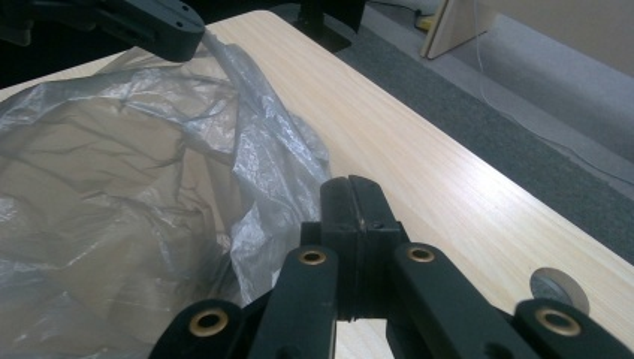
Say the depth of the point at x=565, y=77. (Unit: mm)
1660
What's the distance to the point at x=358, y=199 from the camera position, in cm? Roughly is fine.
10
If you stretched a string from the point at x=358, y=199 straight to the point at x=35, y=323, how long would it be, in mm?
236
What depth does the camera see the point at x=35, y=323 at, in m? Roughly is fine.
0.21
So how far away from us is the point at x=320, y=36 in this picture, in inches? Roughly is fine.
65
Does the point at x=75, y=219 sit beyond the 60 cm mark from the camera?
nope
